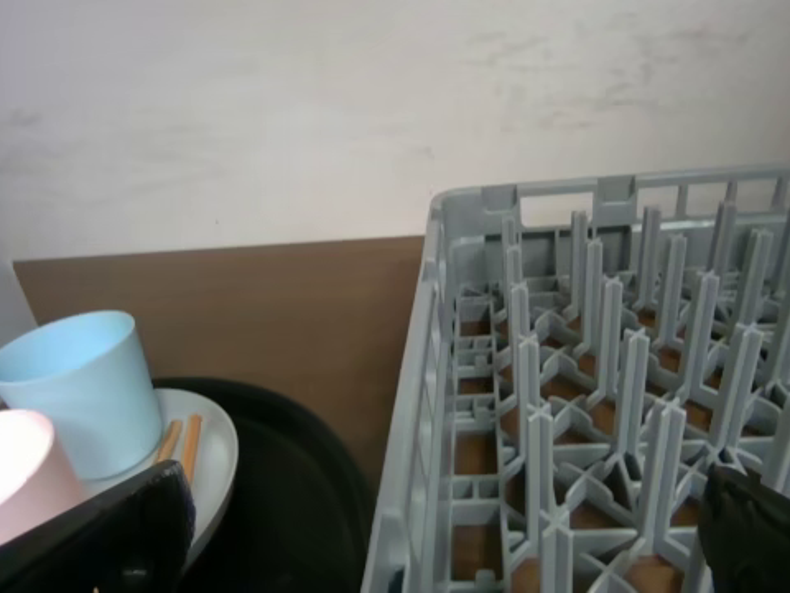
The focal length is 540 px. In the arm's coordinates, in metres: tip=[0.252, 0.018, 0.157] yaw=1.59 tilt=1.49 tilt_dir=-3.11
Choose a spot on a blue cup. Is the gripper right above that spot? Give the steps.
Blue cup: pixel (78, 396)
Where the gripper would land: below the picture
Gap right in the picture ≈ -0.209 m
Gap up in the picture ≈ 0.156 m
Picture right, in the arm's axes = (cos(yaw), sin(yaw)) = (cos(1.59), sin(1.59)) = (-0.019, 1.000)
Picture up, in the arm's axes = (-sin(yaw), cos(yaw)) = (-1.000, -0.019)
Move = gap right × picture right + gap up × picture up = -0.209 × (-0.019, 1.000) + 0.156 × (-1.000, -0.019) = (-0.152, -0.212) m
Goal = tip + move = (0.252, 0.018) + (-0.152, -0.212) = (0.100, -0.194) m
Length of the move = √((-0.152)² + (-0.212)²) = 0.261 m
Lined up (within 0.02 m)? 0.261 ≥ 0.02, so no
